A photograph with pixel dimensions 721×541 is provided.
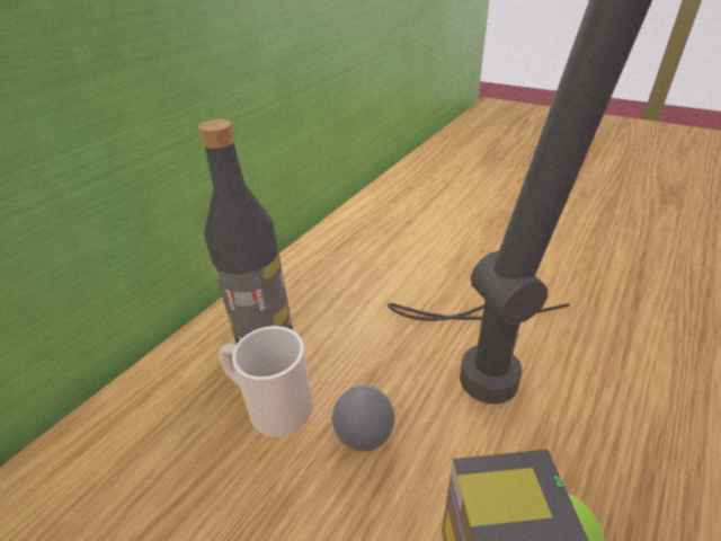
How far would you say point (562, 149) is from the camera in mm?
364

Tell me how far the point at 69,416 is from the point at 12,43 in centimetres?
39.8

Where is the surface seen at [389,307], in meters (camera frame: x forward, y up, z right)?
(0.661, -0.053, 0.042)

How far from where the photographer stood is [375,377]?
1.858 ft

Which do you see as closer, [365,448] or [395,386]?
[365,448]

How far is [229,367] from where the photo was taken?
528mm

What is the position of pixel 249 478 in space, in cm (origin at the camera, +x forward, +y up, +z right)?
(46.9, -21.4, -11.4)

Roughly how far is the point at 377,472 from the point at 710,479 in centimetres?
32.8

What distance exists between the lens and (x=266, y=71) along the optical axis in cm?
66.1

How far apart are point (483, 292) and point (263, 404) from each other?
253 millimetres

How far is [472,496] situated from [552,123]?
0.28 meters

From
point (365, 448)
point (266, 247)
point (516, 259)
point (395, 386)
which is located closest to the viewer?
point (516, 259)

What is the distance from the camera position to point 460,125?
1.23m

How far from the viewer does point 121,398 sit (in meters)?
0.56

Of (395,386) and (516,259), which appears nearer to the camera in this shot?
(516,259)

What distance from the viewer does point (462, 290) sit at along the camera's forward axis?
0.69m

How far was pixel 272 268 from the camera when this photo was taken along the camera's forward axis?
1.690 ft

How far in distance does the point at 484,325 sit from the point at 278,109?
1.505 ft

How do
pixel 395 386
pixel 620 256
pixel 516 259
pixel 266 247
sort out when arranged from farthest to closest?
pixel 620 256, pixel 395 386, pixel 266 247, pixel 516 259

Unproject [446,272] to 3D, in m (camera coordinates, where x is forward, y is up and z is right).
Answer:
(0.727, -0.003, 0.137)

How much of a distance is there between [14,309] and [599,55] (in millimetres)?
582

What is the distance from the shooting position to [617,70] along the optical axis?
13.09 inches

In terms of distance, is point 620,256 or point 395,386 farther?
point 620,256
